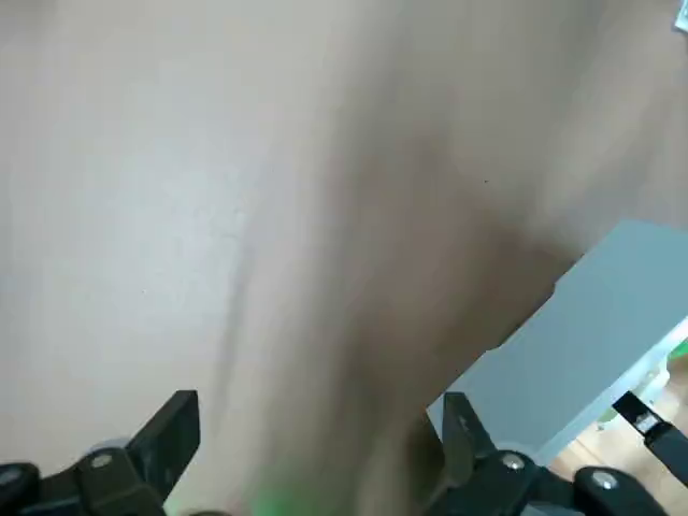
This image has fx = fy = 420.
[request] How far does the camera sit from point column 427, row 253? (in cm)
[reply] 61.9 cm
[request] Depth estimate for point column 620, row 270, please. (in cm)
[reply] 41.7 cm
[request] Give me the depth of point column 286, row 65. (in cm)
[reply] 52.6 cm
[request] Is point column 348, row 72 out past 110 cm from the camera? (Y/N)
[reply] N
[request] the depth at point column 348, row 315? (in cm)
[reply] 63.0 cm
